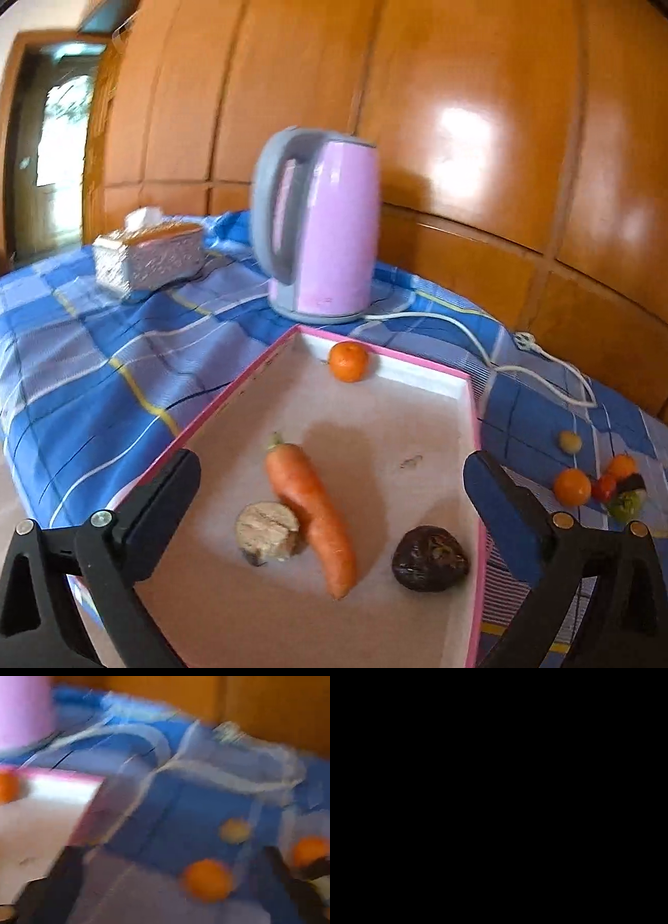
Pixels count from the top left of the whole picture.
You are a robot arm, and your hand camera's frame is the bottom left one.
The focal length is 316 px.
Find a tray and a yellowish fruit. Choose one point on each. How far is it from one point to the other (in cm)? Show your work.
Tray: pixel (94, 802), depth: about 30.9 cm
Yellowish fruit: pixel (235, 829), depth: about 31.3 cm
Gap across the image: about 14.6 cm
Depth gap = 31.3 - 30.9 = 0.4 cm
Total distance = sqrt(gap across the image^2 + depth gap^2) = sqrt(14.6^2 + 0.4^2) = 14.6 cm
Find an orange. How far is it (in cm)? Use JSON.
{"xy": [209, 880], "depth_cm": 24.1}
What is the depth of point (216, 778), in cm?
39.9
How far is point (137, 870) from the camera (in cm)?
27.2
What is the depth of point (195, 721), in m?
0.53
